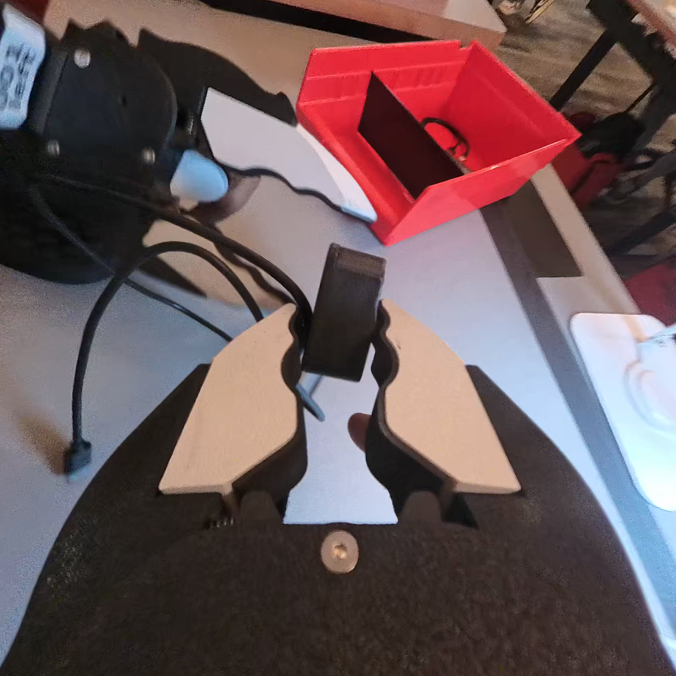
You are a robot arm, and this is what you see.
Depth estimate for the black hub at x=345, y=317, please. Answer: 10.8 centimetres
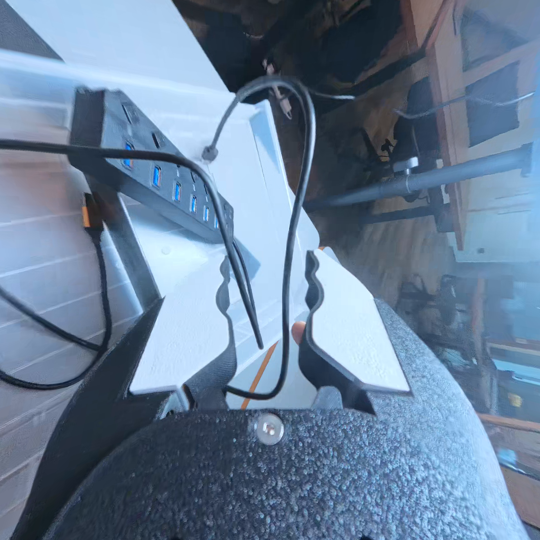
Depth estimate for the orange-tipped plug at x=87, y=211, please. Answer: 19.0 centimetres
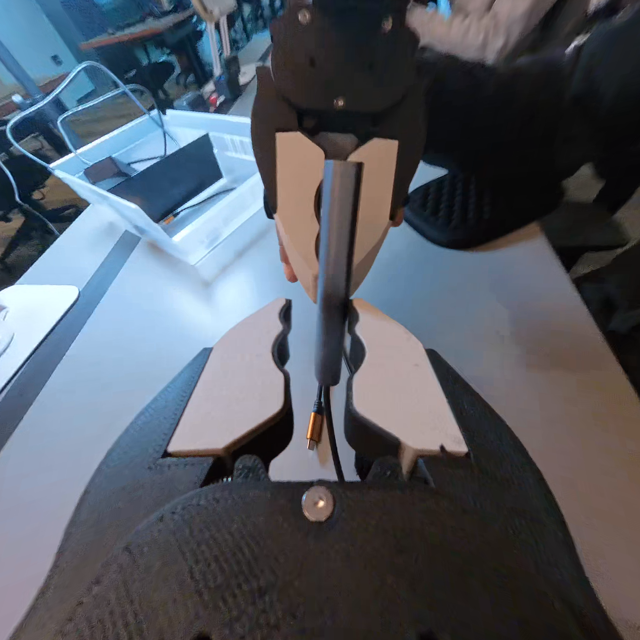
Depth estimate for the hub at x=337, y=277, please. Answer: 11.9 centimetres
